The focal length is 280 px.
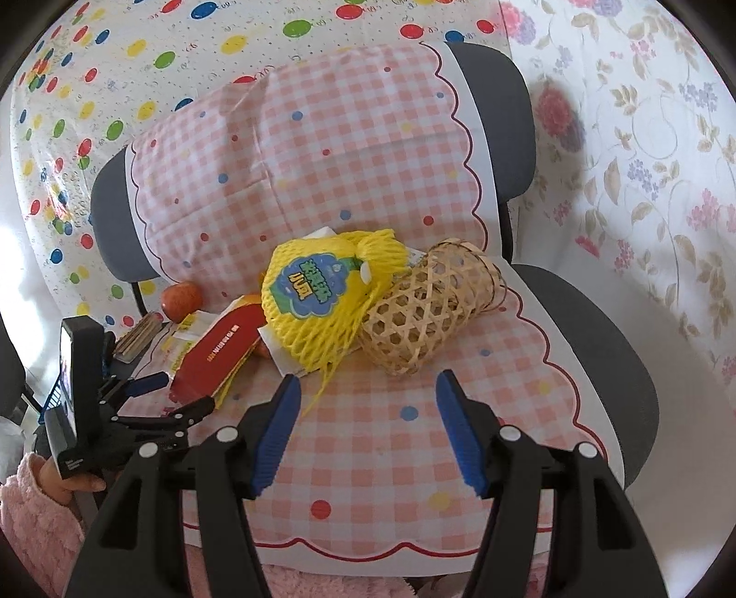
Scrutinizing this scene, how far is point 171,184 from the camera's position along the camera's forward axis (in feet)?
1.089

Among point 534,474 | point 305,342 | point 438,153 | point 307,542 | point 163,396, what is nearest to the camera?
point 534,474

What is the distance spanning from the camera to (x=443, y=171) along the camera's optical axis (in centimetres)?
33.9

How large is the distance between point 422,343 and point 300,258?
132 mm

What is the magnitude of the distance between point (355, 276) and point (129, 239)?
0.456 meters

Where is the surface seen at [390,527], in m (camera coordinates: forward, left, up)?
(0.150, -0.015, -0.147)

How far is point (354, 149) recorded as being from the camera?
1.072 ft

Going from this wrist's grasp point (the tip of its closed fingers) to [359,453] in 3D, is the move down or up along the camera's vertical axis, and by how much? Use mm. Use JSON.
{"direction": "down", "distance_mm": 73}

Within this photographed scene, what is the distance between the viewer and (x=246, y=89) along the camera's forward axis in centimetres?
29.1

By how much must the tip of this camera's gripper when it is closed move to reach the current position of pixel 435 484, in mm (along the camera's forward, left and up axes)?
(40, -47, -86)

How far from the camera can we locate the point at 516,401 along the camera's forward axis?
20.6cm

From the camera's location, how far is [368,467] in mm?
188

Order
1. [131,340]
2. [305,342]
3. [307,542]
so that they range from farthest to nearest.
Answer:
[131,340] > [305,342] > [307,542]

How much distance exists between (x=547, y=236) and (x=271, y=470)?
2.343ft

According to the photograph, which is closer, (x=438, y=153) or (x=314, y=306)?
(x=314, y=306)

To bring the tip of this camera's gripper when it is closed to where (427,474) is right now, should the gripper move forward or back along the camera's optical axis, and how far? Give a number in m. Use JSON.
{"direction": "forward", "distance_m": 0.048}

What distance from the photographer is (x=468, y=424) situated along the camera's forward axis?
0.081 metres

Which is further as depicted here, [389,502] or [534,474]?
[389,502]

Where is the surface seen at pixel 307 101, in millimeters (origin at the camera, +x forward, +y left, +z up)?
(299, 80, 280)

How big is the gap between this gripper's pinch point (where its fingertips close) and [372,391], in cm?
12.2

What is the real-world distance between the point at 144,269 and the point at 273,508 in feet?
1.584

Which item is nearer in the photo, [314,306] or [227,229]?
[314,306]

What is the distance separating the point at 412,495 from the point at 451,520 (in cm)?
3.4

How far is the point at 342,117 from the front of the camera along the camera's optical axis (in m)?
0.309

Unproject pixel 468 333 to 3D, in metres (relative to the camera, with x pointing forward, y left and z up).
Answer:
(0.281, -0.105, -0.024)

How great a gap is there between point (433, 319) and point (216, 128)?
14.80 inches

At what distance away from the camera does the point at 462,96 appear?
286 millimetres
